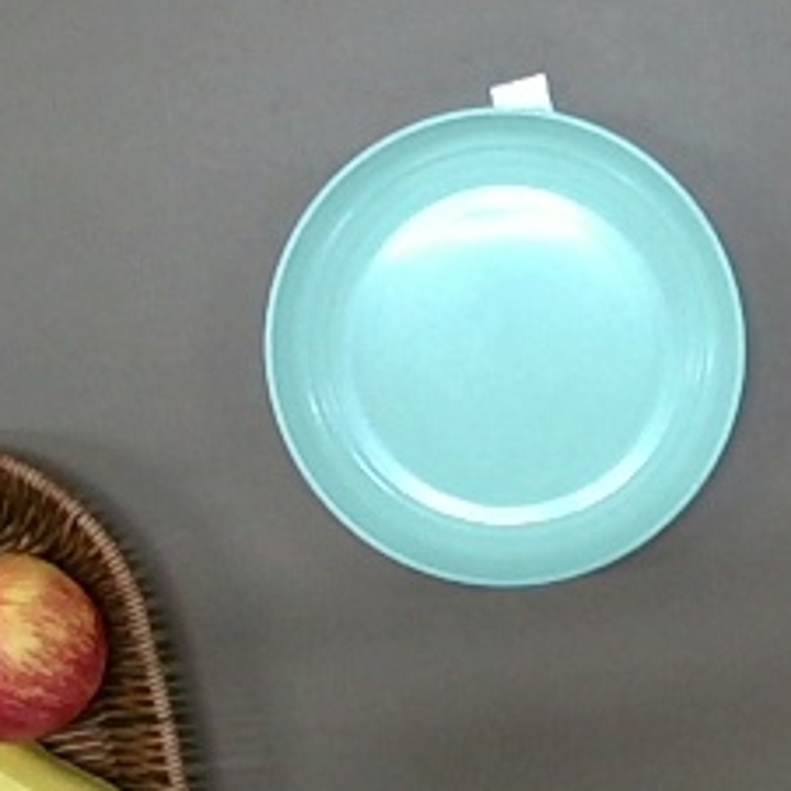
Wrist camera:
Which side should I shove the apple from, right or left, so it slides out of the frame across the more distant side edge? Answer: left
If a camera held a short fixed distance away must tile images to capture a whole object, which of the apple or the pale mint-green plate located at (502,323) would need fewer tiles? Answer: the apple
In a smallest-to-largest lineup, would putting the apple before the pale mint-green plate located at (502,323) be a mistake? Answer: no
Hit the apple sideways toward the farthest side edge of the frame. Which way is that, left or right? Answer: right
